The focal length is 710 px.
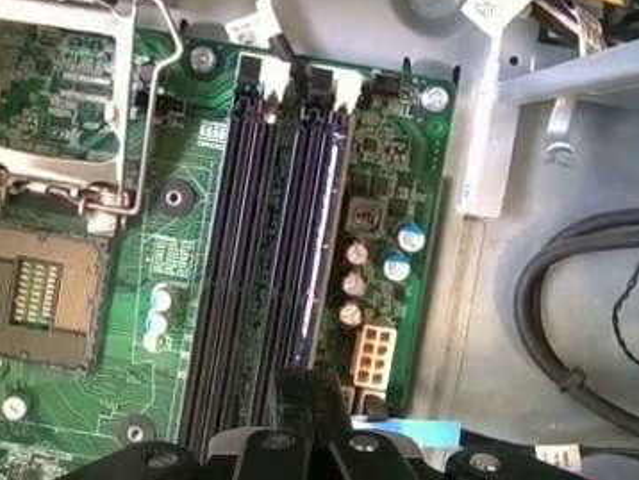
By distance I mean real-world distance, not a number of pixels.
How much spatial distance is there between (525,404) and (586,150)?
0.09 m

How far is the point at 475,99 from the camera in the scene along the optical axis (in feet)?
0.75

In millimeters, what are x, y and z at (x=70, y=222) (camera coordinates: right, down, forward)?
(-77, -5, 211)

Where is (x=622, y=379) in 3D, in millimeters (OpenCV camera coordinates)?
(100, 46, 249)

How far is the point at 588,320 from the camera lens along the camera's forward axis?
247 millimetres

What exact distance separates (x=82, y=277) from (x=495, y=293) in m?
0.13

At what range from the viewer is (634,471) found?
0.813 feet

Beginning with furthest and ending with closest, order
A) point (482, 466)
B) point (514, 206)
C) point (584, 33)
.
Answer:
1. point (514, 206)
2. point (584, 33)
3. point (482, 466)

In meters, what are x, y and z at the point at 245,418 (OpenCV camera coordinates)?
(-0.023, 0.054, 0.219)

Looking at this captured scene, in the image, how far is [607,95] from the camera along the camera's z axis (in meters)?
0.21

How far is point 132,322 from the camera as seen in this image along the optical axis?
219 mm

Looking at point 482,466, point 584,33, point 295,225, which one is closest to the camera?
point 482,466

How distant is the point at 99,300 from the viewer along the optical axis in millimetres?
214

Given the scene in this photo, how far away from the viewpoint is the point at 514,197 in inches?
9.42

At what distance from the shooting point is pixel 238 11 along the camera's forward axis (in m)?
0.22

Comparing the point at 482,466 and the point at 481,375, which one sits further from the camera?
the point at 481,375

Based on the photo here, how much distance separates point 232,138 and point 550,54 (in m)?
0.10

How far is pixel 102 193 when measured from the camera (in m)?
0.21

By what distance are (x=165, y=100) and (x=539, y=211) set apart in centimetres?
12.8

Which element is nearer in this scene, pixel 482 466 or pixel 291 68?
pixel 482 466

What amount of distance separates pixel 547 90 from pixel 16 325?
16.9cm

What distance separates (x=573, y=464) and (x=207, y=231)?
0.432 ft

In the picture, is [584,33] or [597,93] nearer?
[584,33]
